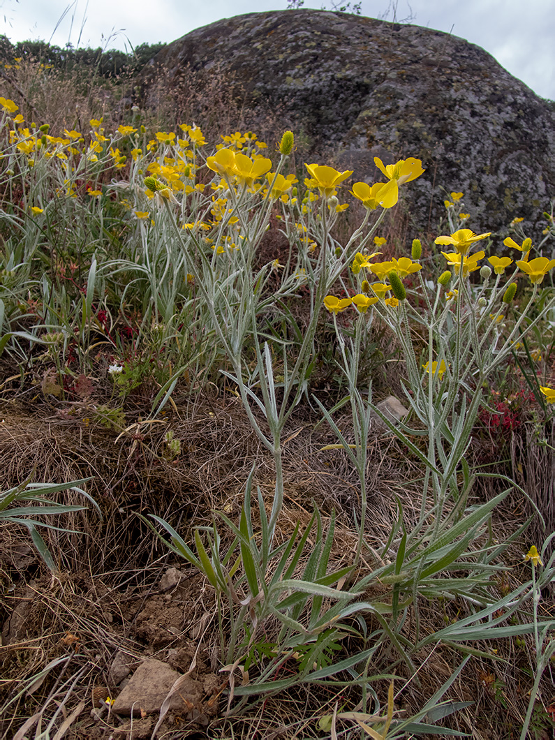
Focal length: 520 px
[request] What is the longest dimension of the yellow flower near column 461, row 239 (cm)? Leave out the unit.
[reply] 3.5
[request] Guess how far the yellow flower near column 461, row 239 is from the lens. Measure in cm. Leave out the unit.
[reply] 32.9
